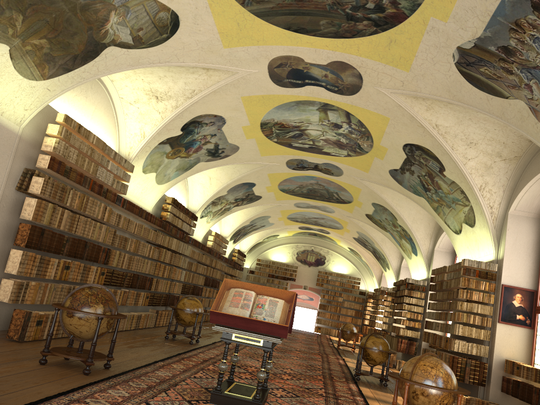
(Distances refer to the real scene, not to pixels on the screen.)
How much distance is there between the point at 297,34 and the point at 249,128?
5731 mm

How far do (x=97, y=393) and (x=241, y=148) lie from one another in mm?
11969

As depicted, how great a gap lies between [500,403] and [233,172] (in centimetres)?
1313

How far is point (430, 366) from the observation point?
7.26 m

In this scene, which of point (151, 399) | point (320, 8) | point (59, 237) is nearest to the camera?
point (151, 399)

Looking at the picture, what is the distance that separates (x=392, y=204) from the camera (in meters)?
19.8

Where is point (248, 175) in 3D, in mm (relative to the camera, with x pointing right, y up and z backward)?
(-968, 1615, -20680)

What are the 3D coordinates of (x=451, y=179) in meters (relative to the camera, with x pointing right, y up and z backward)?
(5.22, 0.95, -13.47)

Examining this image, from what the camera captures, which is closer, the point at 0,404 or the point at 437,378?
the point at 0,404

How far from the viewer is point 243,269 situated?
120 feet

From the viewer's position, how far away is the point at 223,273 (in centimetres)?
3222

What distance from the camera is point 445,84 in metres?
9.96

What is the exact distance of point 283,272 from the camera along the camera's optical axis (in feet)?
123

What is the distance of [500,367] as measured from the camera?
11794 mm

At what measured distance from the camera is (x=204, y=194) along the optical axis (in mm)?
21451

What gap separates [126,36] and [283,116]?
20.3ft

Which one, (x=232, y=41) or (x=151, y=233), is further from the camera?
(x=151, y=233)

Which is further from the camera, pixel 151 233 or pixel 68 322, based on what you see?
pixel 151 233

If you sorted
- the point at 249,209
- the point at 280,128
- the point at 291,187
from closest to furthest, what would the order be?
the point at 280,128 → the point at 291,187 → the point at 249,209

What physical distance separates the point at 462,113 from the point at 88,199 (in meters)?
9.34

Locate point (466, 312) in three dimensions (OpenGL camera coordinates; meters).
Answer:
(5.99, -3.06, -14.23)

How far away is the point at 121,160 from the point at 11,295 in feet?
15.8

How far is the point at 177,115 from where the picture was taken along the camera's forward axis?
13.5 metres
